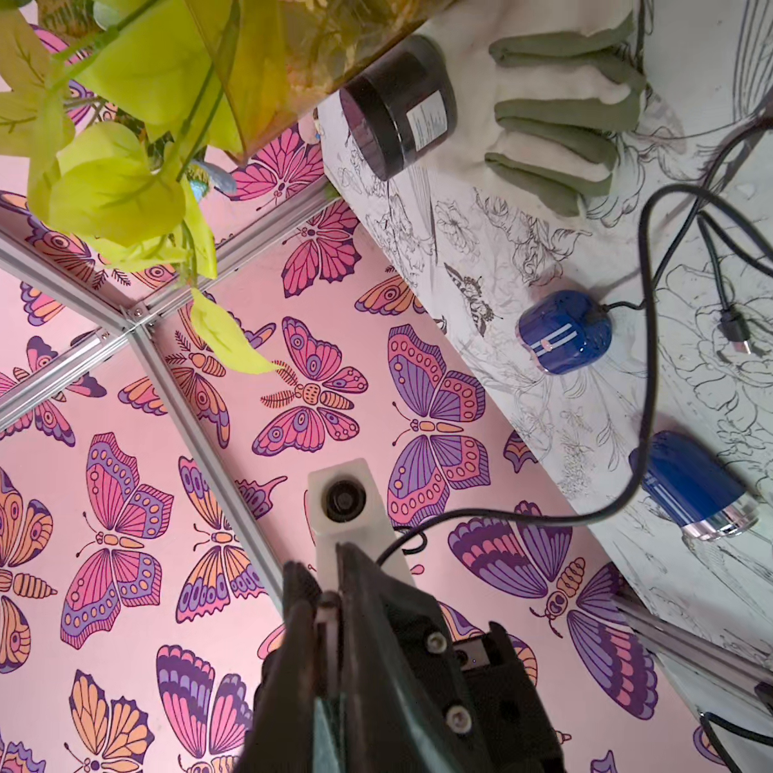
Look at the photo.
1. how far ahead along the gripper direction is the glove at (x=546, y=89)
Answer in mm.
212 mm more.
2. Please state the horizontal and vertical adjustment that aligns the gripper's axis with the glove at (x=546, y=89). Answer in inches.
In the tool frame, pointing the fingers straight at the glove at (x=546, y=89) calls for a shift of 5 in to the right and 4 in up.
